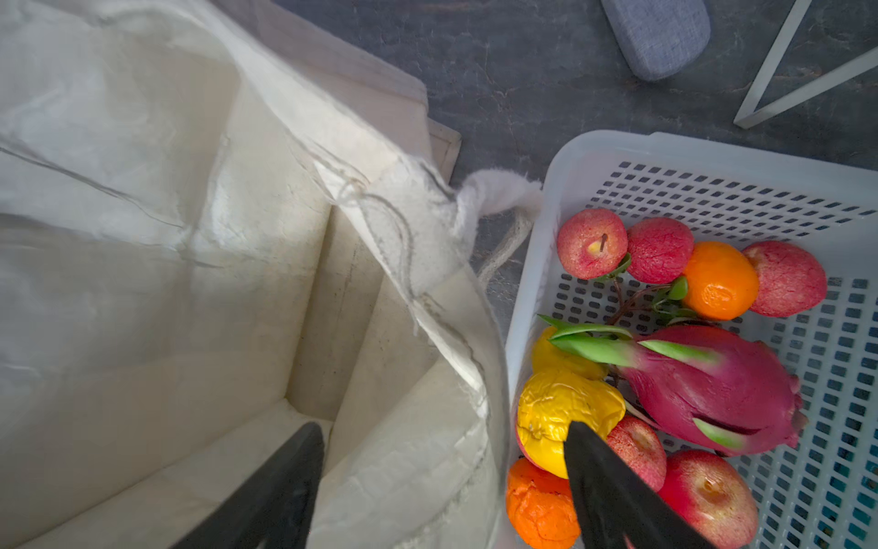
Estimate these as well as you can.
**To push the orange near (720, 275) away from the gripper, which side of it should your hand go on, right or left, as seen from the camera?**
left

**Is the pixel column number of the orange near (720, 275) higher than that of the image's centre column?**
yes

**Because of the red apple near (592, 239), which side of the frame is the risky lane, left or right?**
right

